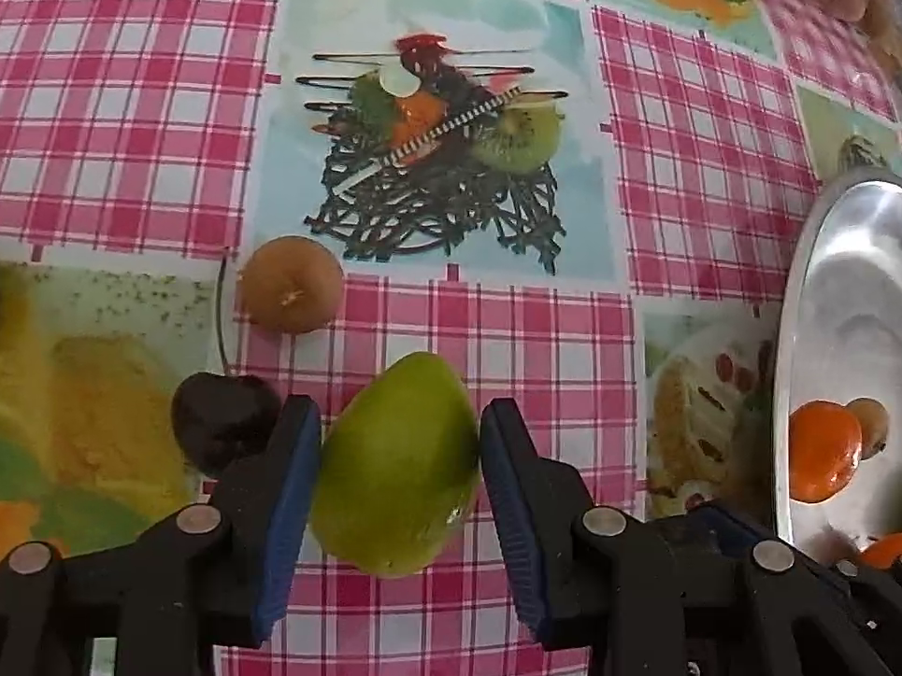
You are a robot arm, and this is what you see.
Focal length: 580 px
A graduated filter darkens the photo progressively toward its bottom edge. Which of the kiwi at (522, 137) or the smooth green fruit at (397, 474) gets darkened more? the smooth green fruit
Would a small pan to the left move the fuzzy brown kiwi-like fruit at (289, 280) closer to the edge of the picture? no
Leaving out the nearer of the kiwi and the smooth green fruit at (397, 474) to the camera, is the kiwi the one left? yes
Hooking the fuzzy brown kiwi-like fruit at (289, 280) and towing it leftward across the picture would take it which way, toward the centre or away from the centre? away from the centre
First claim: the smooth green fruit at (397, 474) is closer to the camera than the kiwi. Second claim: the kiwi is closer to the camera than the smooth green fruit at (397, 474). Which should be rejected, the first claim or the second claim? the second claim
